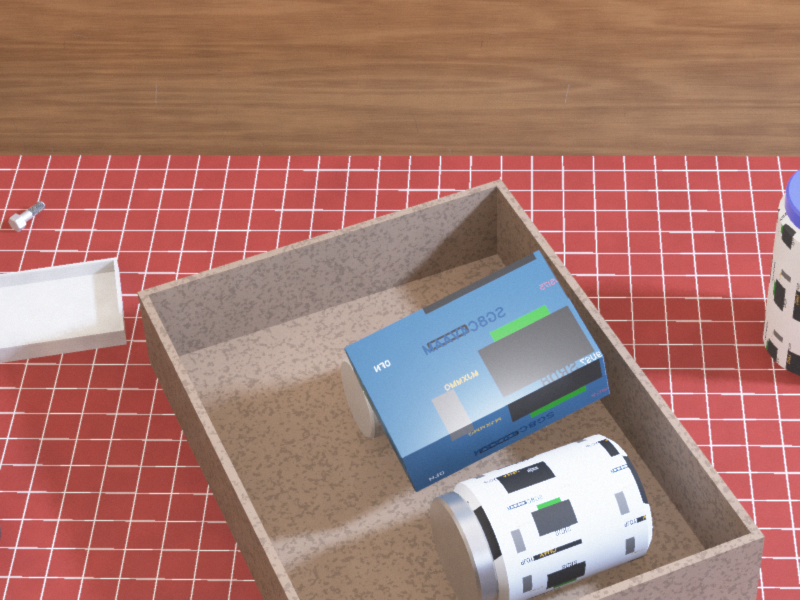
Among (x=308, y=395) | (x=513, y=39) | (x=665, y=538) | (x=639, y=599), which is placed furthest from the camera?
(x=513, y=39)

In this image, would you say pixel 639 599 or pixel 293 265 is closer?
pixel 639 599

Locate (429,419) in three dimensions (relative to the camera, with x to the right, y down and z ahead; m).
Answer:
(0.020, 0.080, 1.326)

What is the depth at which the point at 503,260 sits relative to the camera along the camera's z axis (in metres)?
1.591

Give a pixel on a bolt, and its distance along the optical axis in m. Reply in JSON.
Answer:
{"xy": [25, 216], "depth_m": 1.648}

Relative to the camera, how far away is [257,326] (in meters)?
1.544

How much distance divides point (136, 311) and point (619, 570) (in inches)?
17.84

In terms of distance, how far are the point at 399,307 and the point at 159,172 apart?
273 millimetres

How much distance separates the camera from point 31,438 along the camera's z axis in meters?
1.477

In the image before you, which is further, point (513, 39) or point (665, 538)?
point (513, 39)

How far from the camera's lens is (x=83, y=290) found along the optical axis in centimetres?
158.9

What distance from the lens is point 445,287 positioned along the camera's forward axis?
5.168 feet

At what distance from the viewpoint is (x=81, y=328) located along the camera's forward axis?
1557 mm

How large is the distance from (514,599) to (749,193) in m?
0.497

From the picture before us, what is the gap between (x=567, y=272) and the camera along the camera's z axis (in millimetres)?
1477

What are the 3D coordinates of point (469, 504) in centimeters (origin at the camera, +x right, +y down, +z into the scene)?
(4.6, 13.4, 130.1)

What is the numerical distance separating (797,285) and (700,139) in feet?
1.258

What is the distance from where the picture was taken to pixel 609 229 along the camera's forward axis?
1622 millimetres
